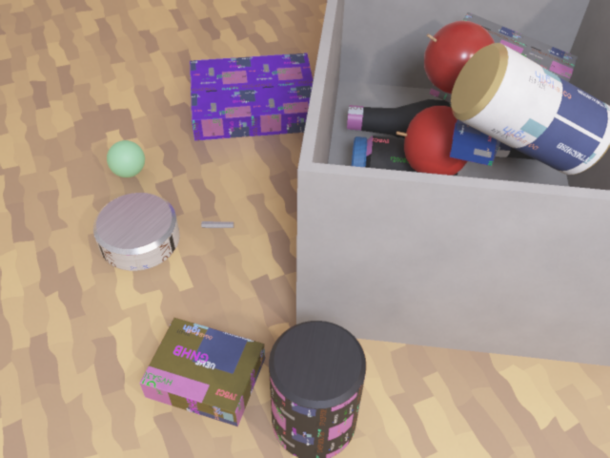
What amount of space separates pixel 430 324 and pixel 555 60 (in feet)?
1.050

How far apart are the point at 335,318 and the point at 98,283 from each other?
24.7cm

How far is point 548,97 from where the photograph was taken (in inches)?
19.71

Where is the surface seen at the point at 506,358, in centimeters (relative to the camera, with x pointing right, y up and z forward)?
(19.1, -12.2, 61.5)

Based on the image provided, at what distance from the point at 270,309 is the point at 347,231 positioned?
174mm

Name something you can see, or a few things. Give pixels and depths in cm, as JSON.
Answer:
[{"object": "ball", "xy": [126, 158], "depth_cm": 72.8}, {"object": "can", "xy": [136, 231], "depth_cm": 66.2}]

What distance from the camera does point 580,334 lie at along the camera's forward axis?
0.577m

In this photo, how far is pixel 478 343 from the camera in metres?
0.607

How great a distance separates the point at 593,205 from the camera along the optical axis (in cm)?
45.4

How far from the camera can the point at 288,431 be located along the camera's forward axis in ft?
1.697

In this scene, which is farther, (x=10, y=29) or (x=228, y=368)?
(x=10, y=29)

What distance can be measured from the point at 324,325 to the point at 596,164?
1.197 feet

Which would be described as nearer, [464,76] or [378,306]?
[464,76]

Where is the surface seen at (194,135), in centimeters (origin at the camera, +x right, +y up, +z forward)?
(-13.5, 11.4, 79.4)

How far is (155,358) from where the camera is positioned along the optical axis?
57.7 cm

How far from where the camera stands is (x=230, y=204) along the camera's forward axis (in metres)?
0.735

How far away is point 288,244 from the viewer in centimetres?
69.9

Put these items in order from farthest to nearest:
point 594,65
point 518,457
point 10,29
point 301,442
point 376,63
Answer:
point 10,29 > point 376,63 > point 594,65 > point 518,457 > point 301,442
